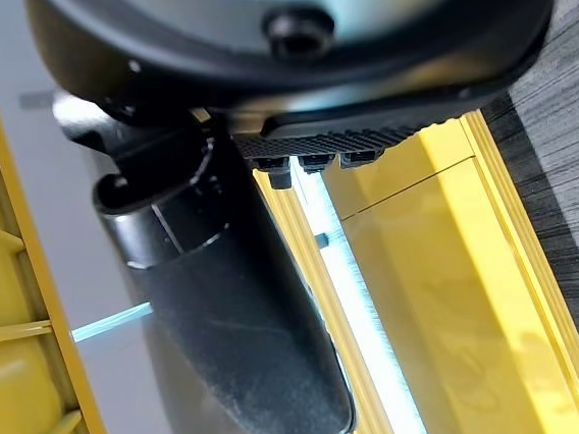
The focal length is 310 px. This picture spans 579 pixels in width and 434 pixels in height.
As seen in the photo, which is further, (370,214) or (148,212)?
(370,214)

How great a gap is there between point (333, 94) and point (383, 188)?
0.72 metres

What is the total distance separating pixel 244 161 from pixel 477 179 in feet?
1.93

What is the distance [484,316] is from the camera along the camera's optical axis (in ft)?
1.95

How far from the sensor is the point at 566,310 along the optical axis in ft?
1.68

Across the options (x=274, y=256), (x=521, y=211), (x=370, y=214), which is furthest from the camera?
(x=370, y=214)

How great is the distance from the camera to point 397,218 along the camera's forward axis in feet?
2.38

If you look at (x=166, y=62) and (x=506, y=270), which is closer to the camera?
(x=166, y=62)

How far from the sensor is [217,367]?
0.219 feet

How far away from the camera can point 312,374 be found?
0.07 metres

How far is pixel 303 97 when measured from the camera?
0.167 feet

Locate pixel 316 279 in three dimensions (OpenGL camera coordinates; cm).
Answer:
(3.5, -8.2, -39.7)

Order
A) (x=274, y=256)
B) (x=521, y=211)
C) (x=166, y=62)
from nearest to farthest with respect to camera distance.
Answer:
(x=166, y=62), (x=274, y=256), (x=521, y=211)

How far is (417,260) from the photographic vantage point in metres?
0.70

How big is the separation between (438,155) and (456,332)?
380mm

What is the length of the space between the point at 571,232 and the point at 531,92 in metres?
0.28

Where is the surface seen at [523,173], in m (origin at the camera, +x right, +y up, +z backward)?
(0.472, 0.086, -0.642)

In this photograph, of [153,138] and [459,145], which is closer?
[153,138]

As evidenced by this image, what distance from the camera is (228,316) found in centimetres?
6.2

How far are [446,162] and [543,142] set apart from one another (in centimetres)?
19.2

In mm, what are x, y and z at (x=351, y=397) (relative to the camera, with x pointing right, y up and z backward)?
(17, -51, -84)

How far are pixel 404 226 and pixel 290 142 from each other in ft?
2.27

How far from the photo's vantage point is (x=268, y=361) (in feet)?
0.22
